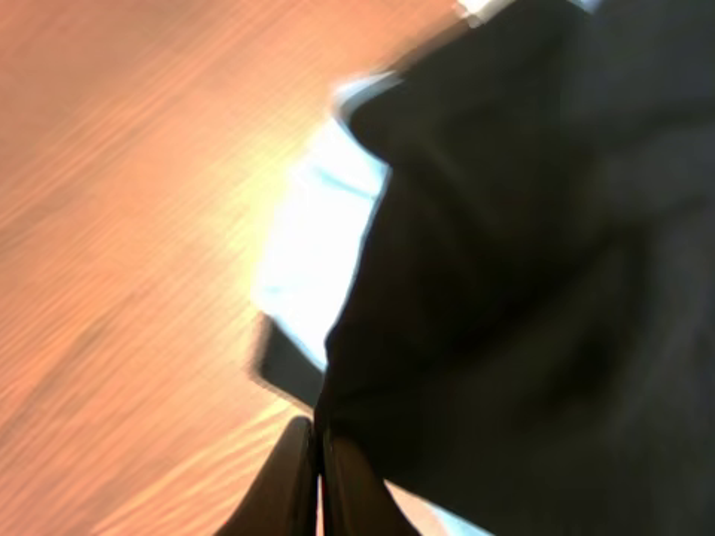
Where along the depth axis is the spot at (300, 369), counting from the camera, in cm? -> The depth is 33 centimetres.
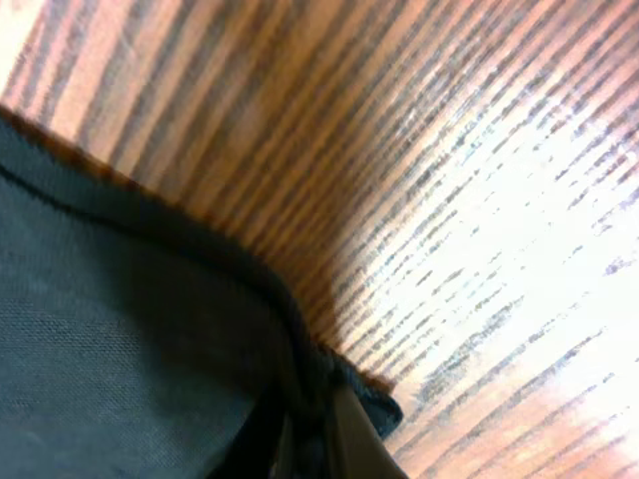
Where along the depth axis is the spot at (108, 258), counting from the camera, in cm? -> The depth is 8 centimetres.
